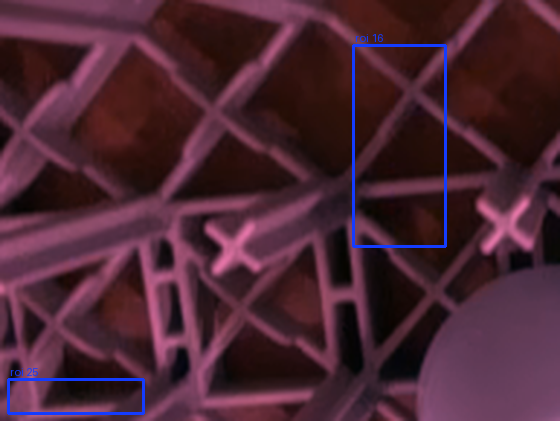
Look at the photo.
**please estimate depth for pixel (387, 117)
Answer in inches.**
~10.5 in.

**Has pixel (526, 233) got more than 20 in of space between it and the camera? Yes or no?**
No.

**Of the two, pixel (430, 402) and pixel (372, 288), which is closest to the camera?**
Pixel (430, 402).

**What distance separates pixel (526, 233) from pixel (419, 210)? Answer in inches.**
~1.3 in.

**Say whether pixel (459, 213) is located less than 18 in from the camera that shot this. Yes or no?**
Yes.

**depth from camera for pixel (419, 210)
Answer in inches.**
~10.3 in.

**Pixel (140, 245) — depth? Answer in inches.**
~11.0 in.

